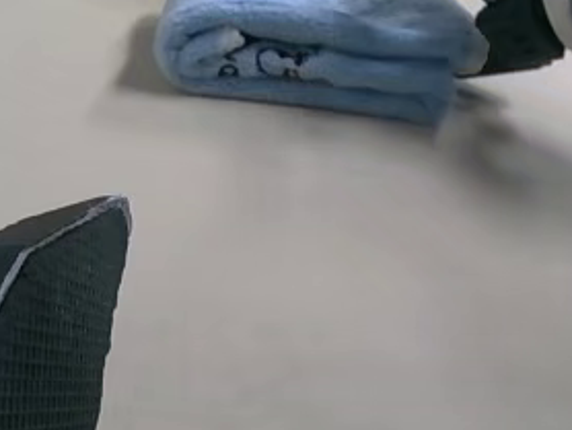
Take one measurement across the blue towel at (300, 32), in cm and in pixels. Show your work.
Real size: about 14.8 cm
Opposite edges: (163, 14), (483, 57)
Size in pixels = sqrt((483 - 163)^2 + (57 - 14)^2) = 323 px
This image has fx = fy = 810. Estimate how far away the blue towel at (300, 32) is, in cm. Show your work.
Distance = focal length * real size / size in pixels = 810 * 14.8 / 323 = 37.1 cm
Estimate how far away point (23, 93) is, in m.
0.34
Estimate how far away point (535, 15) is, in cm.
35.1
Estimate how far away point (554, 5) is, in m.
0.34
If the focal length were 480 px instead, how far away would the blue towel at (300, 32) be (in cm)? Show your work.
Distance = focal length * real size / size in pixels = 480 * 14.8 / 323 = 22.0 cm
